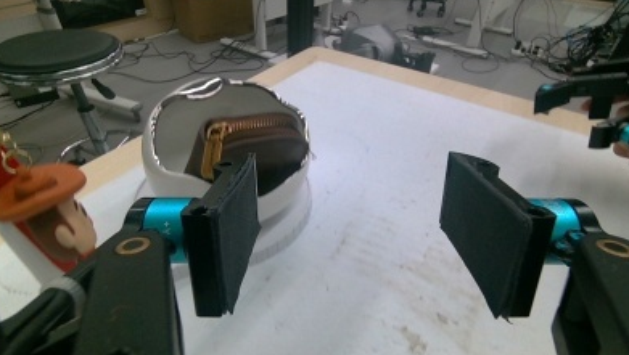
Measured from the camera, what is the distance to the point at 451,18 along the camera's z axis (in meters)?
3.089

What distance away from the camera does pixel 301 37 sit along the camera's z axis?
4.584 ft

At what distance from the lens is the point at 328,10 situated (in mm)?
2630

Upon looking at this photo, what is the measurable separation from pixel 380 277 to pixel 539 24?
11.212 feet

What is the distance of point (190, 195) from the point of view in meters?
0.251

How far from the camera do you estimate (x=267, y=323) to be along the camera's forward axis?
255mm

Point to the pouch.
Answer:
(253, 146)

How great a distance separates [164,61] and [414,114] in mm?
2042

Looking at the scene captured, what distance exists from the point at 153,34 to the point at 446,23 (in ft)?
7.753

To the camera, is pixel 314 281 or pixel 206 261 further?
pixel 314 281

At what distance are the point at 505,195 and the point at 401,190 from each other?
0.996 ft

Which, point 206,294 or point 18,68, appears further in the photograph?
point 18,68

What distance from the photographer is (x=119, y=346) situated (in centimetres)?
4.6

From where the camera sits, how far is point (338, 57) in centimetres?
70.4

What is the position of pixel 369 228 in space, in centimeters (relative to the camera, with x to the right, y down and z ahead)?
(5.2, 4.9, 33.2)

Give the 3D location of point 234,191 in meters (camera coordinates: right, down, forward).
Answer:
(-0.020, 0.004, 0.086)

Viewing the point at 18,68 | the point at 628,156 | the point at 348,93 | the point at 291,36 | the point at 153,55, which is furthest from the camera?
the point at 153,55

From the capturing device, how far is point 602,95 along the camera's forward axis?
0.338 meters
